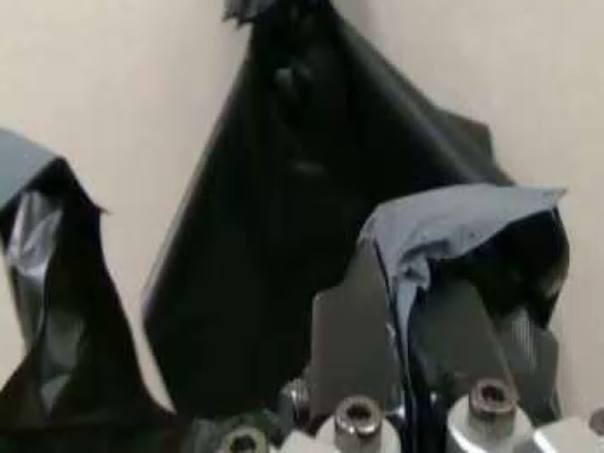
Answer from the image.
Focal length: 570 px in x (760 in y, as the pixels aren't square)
**So how far away from us is the surface at (164, 73) in this picture? No need to be exact. Say it as you would aloud.**
forty-three centimetres

**From where this photo was taken, how far away is the surface at (212, 259)? No need to be exact. Say it as you would aloud.**
forty centimetres

**For this image, is the surface at (278, 316) less than 27 centimetres away from the camera?**
no

**What distance separates the surface at (512, 139) from the camera? No need to be exact. Say it as you would aloud.**
thirty-six centimetres

**Calculate the distance from the surface at (283, 77) to the surface at (195, 268). No need to be exact. Say it as you would aloud.**
twelve centimetres

**Give me the range from the camera to the surface at (195, 268). No need to be exact. Say it as you would aloud.**
forty centimetres

